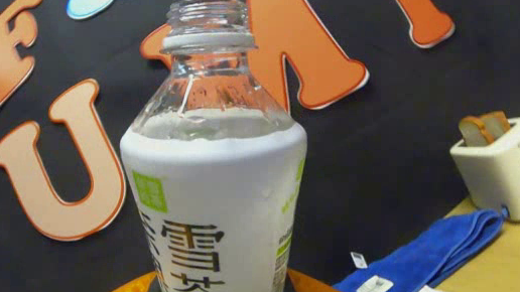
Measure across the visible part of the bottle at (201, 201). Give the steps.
Real size ≈ 5.0 cm
Endpoints: (141, 217), (301, 175)
Size in pixels = √((301 − 141)² + (217 − 175)²) = 165 px
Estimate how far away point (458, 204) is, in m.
0.519
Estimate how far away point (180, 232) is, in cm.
8.9
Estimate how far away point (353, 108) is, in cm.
51.6
